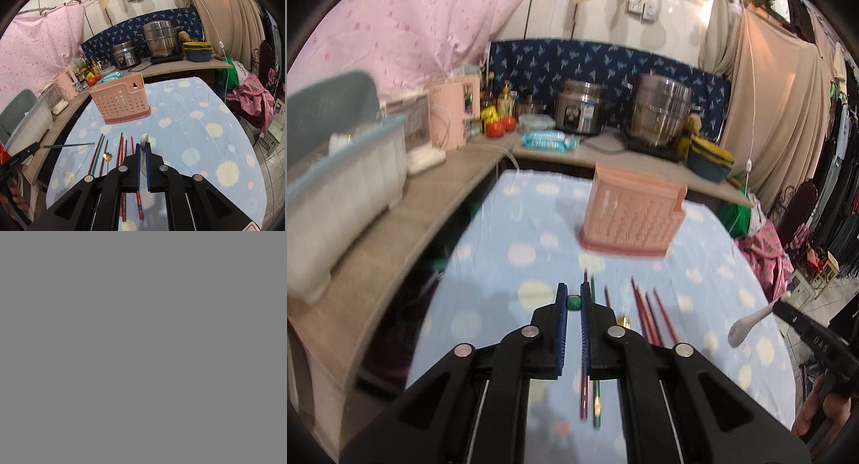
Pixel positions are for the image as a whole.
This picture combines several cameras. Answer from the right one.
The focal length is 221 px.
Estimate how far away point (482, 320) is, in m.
0.27
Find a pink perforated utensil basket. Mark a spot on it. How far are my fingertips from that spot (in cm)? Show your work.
Where the fingertips would meet: pixel (573, 289), depth ≈ 13.1 cm
Pink perforated utensil basket: pixel (630, 218), depth ≈ 36.7 cm
Forward = object depth - fingertip depth = 36.7 - 13.1 = 23.6 cm
Right of the fingertips ≈ 9.8 cm
Down from the fingertips ≈ -5.8 cm
Total distance = √(forward² + right² + down²) = √(23.6² + 9.8² + (-5.8)²) = 26.2 cm
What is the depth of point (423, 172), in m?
0.47
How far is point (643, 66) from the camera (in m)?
0.92
